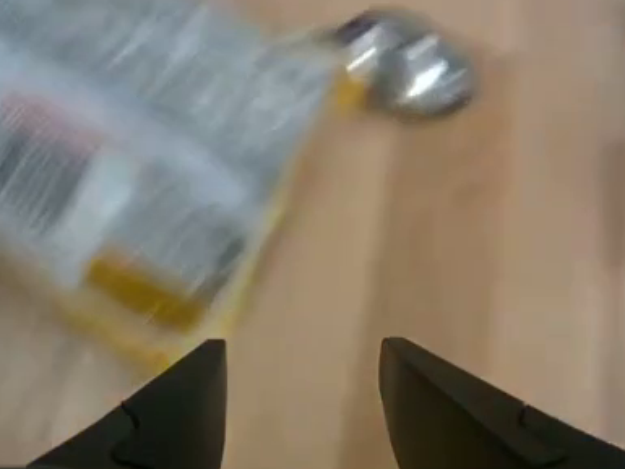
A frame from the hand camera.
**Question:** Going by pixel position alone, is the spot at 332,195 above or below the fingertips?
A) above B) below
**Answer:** A) above

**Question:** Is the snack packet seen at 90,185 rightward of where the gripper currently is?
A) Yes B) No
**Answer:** B) No

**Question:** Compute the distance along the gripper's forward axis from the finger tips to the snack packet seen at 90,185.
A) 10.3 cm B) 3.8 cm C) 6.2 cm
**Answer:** B) 3.8 cm

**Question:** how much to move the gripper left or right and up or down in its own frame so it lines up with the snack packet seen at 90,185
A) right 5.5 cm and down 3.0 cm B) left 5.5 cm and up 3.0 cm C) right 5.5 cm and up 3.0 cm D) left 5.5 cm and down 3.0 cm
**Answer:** B) left 5.5 cm and up 3.0 cm

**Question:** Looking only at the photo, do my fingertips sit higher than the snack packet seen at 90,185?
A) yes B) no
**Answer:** B) no

